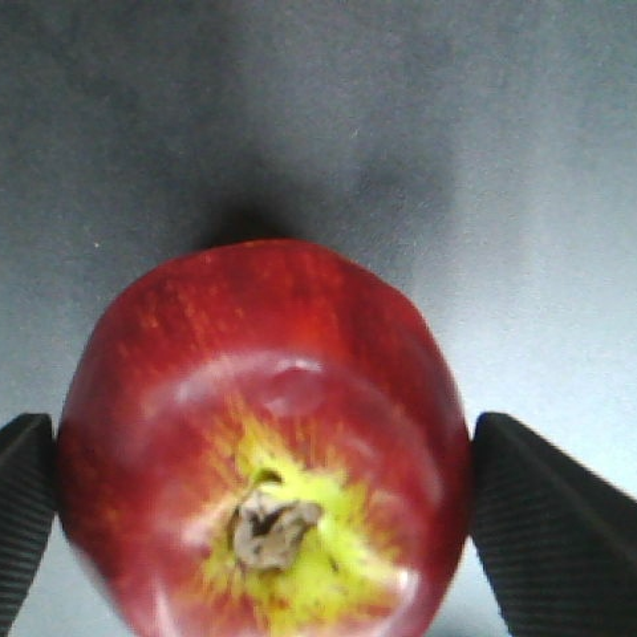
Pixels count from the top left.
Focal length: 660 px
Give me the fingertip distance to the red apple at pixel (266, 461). 22 millimetres
